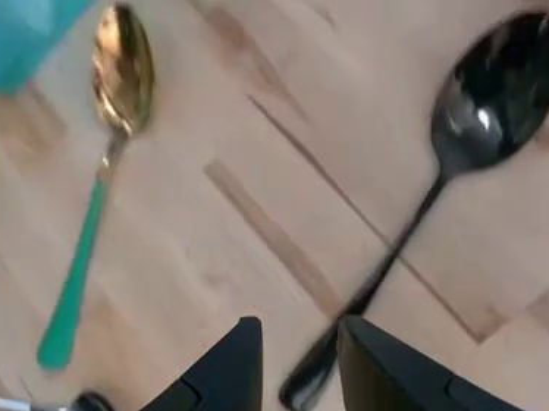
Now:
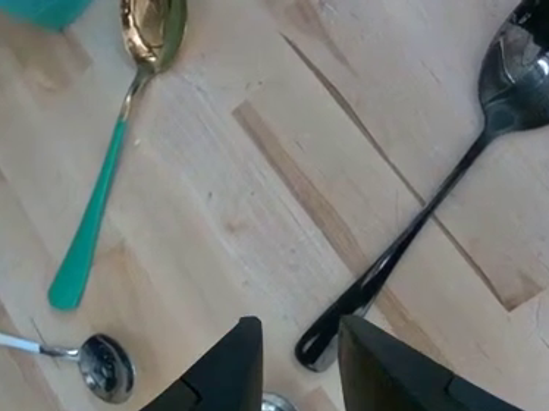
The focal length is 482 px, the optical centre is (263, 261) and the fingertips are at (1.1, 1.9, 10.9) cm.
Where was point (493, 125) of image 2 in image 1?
[447, 169]
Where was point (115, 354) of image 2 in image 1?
out of view
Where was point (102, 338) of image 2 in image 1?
[91, 395]
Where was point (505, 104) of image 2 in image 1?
[457, 151]
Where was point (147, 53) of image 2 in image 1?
[121, 121]
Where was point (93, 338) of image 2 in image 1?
[82, 395]
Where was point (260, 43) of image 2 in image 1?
[226, 104]
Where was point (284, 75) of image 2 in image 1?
[250, 133]
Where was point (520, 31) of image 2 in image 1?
[460, 88]
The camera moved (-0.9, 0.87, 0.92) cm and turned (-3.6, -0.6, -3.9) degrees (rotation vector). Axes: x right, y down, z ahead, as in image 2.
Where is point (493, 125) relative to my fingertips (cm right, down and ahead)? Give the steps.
In image 1: (447, 169)
Lens distortion: small
With the camera's turn undone = (447, 169) rotated by (3.6, 0.6, 3.9) degrees = (462, 150)
Shift in x = 462 - 493 = -31 px
Pixels from centre = 462 - 263 = 199 px
Depth = (focal length · move right - pixels from centre · move ahead) / shift = (482 · (-0.9) - 199 · 0.92) / (-31) = (-433.8 - 183.08) / (-31) = -616.88 / (-31) = 19.9 cm
Right of the camera = (x - centre x) · depth / focal length = (493 - 263) · 19.9 / 482 = 9.5 cm
Down from the camera = (y - centre y) · depth / focal length = (125 - 261) · 19.9 / 482 = -5.6 cm
From the fingertips = (right, down, depth) - fingertips = (9.5, -5.6, 19.9) - (1.1, 1.9, 10.9) = (8.4, -7.5, 9.0) cm
Is that point where the fingertips would close? no
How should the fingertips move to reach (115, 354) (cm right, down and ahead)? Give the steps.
In image 1: out of view, so can't triangulate
Estimated depth ≈ 24.4 cm
Right of the camera = (x - centre x) · depth / focal length = (115 - 263) · 24.4 / 482 = -7.5 cm
Down from the camera = (y - centre y) · depth / focal length = (354 - 261) · 24.4 / 482 = 4.7 cm
From the fingertips = (right, down, depth) - fingertips = (-7.5, 4.7, 24.4) - (1.1, 1.9, 10.9) = (-8.6, 2.8, 13.5) cm
Is that point where the fingertips would close? no
